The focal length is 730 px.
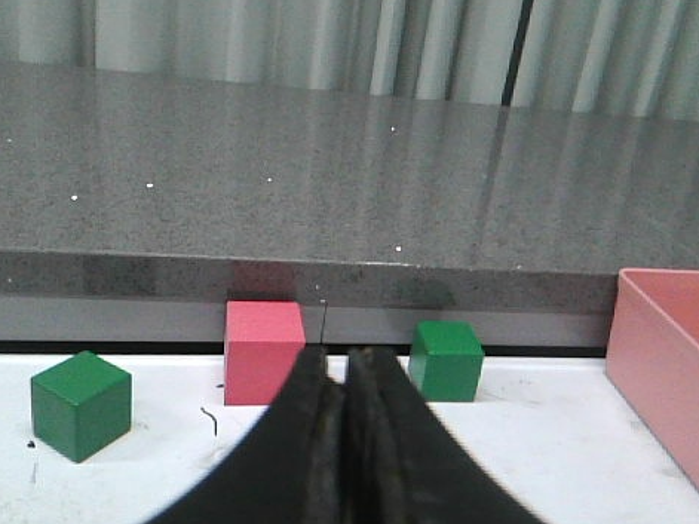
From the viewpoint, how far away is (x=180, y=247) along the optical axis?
1.992ft

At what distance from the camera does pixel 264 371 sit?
568 millimetres

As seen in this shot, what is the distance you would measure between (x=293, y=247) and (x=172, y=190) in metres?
0.16

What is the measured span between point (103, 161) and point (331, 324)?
316mm

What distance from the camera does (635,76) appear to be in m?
1.30

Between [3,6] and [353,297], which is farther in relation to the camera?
[3,6]

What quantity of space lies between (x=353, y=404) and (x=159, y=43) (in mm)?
1136

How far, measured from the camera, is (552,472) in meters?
0.55

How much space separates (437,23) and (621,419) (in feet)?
2.56

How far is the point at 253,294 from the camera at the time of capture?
2.029 feet

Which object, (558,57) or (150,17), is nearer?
(150,17)

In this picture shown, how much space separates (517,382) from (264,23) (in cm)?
75.6

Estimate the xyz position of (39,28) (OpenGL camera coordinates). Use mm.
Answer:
(-467, 351, -1094)

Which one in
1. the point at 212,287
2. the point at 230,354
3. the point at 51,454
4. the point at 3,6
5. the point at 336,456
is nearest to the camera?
the point at 336,456

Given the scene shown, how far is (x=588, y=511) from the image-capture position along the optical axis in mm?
519

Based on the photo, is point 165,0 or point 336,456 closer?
point 336,456

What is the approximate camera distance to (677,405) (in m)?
0.57

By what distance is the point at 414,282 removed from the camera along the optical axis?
0.64 m

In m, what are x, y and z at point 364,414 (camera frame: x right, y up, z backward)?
(0.002, -0.022, -0.104)

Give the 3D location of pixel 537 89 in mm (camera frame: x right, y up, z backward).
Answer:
(335, 306, -1283)

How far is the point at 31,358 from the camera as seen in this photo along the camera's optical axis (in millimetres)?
602

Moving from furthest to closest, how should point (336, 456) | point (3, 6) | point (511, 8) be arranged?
point (511, 8), point (3, 6), point (336, 456)

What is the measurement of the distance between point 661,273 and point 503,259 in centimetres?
14.0
